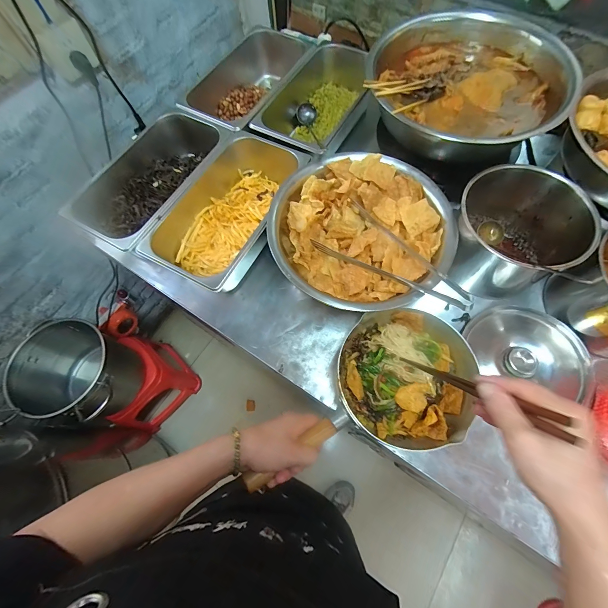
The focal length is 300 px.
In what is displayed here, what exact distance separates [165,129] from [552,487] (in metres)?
0.81

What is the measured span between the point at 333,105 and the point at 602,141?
508 mm

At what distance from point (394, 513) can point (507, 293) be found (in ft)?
3.39

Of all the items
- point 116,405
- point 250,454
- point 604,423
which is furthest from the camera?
point 116,405

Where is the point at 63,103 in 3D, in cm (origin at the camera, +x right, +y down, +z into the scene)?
(-56.7, -47.3, 70.9)

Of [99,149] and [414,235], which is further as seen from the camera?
[99,149]

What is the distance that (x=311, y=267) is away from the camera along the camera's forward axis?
56.9 centimetres

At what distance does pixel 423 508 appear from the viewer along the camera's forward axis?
112.4 centimetres

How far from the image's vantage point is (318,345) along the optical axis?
0.53 meters

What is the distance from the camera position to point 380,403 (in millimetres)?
461

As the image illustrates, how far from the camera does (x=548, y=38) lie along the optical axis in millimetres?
528

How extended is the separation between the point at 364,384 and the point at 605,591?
305 millimetres

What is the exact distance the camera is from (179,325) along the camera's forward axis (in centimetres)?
144.7

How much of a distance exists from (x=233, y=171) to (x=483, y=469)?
27.44 inches

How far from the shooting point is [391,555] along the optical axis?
3.605 ft

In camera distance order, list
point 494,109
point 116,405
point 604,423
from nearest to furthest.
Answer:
point 604,423 < point 494,109 < point 116,405

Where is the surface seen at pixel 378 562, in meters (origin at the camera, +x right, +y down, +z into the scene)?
(0.275, 0.950, 1.106)

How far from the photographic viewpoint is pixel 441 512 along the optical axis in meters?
1.09

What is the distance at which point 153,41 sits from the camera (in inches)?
30.52

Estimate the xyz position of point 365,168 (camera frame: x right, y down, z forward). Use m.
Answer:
(0.113, -0.248, 0.549)

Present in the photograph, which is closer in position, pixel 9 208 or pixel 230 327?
pixel 230 327

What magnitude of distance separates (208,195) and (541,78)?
0.67 m

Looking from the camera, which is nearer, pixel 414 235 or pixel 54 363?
pixel 414 235
